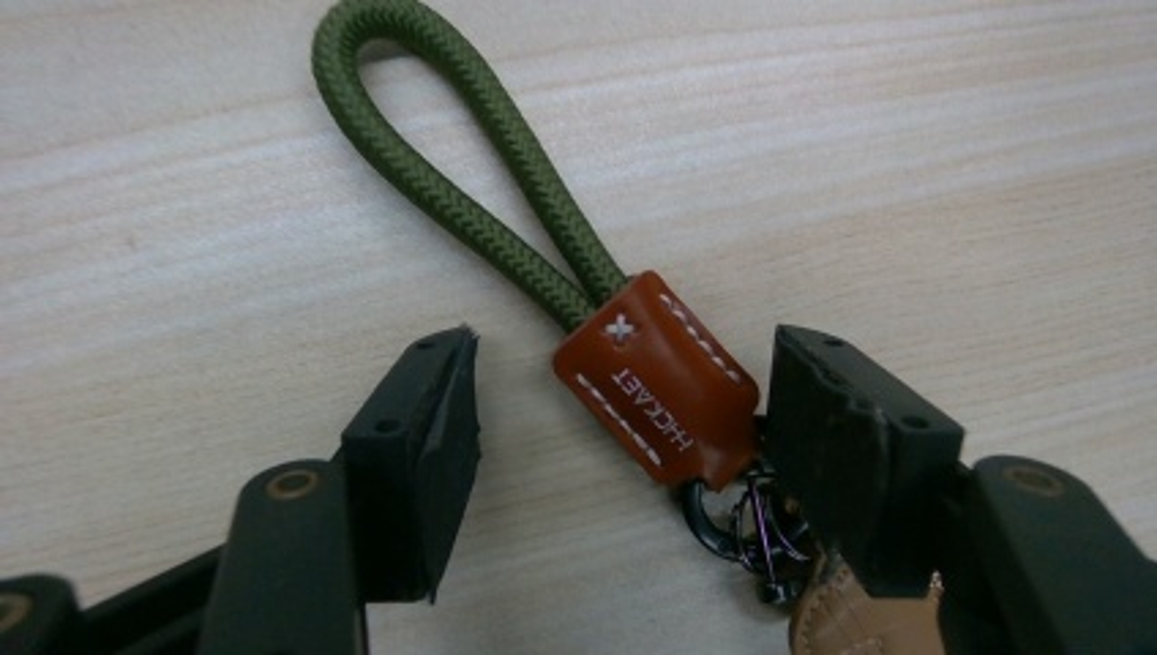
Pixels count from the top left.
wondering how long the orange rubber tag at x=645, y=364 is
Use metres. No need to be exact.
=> roughly 0.04 m
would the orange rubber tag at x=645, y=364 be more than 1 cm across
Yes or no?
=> yes
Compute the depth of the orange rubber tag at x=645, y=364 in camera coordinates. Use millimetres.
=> roughly 100 mm
